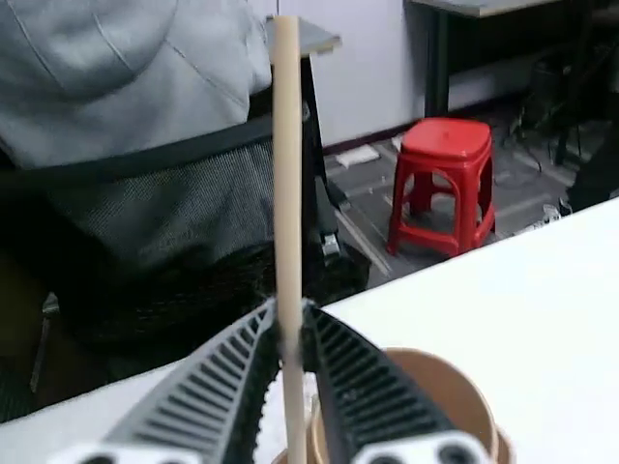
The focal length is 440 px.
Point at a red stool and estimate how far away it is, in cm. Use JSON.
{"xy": [452, 149], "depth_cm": 136.4}
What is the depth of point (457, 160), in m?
1.347
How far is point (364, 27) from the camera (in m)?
2.005
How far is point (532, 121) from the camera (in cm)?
222.2
